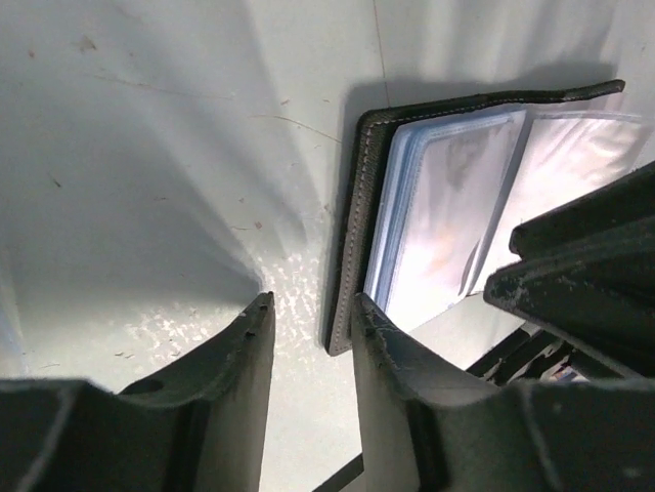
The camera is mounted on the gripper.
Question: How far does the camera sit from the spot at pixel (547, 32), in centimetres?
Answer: About 16.5 centimetres

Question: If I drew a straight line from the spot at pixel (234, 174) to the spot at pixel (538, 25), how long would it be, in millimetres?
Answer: About 125 millimetres

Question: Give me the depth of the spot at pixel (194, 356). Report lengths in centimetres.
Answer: About 9.1 centimetres

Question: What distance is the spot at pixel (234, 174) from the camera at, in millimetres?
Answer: About 120 millimetres

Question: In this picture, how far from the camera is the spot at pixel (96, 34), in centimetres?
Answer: About 8.6 centimetres

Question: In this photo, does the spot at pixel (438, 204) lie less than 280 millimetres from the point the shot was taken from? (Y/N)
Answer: Y

